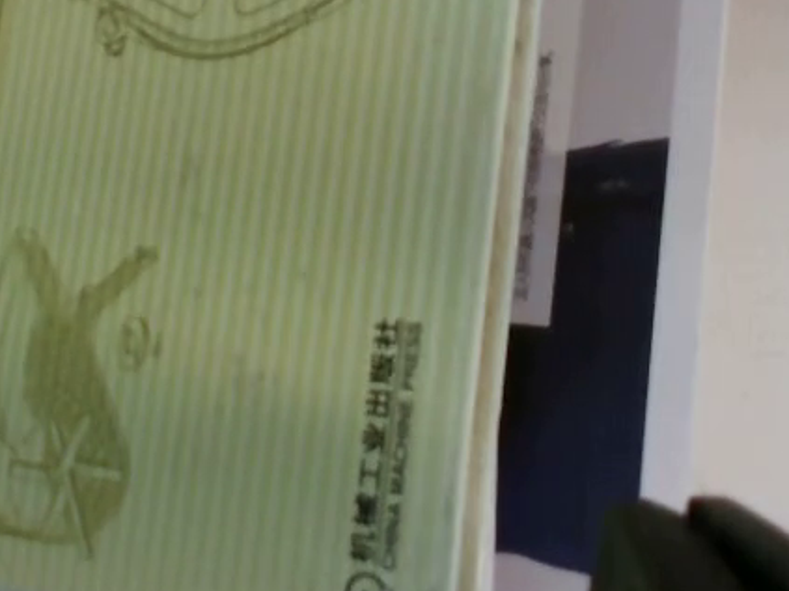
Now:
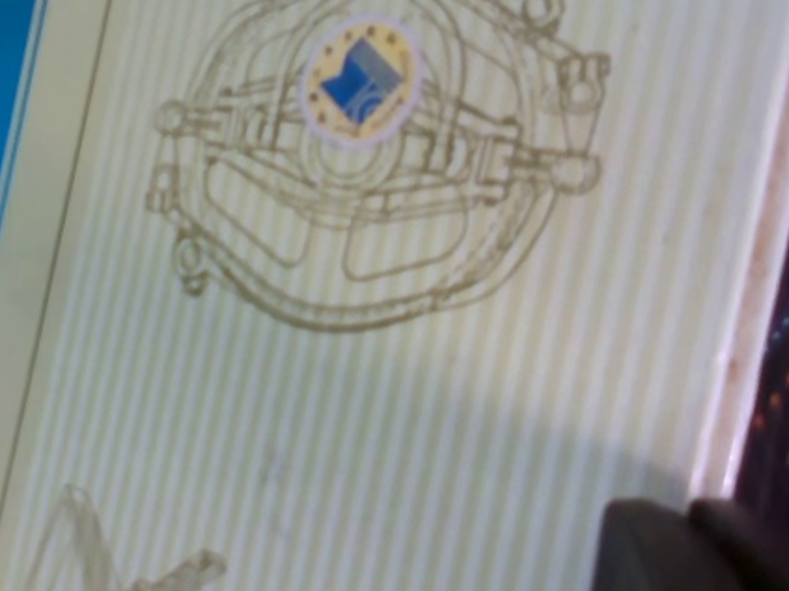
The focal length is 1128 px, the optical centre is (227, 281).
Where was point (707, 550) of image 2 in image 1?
on the gripper
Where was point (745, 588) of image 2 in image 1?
on the gripper
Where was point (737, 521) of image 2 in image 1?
on the gripper
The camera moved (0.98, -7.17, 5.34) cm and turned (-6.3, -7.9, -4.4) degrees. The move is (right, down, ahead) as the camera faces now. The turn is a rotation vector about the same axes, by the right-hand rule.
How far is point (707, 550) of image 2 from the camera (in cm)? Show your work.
In image 1: it moves with the camera, so can't triangulate
Depth ≈ 10.2 cm
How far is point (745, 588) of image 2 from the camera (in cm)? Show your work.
In image 1: it moves with the camera, so can't triangulate
Depth ≈ 9.6 cm
